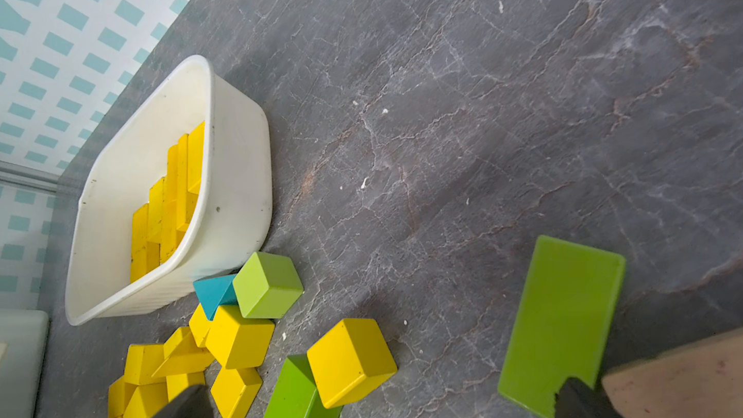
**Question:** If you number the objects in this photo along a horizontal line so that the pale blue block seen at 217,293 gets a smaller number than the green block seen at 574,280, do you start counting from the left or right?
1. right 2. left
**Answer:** 2

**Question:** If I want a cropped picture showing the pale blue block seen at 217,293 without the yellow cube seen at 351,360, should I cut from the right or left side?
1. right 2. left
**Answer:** 1

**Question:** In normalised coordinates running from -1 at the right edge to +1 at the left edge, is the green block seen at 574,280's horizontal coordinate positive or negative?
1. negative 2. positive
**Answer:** 1

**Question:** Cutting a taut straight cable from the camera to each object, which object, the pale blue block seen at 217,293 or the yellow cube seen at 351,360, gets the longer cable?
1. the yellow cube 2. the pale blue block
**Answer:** 2

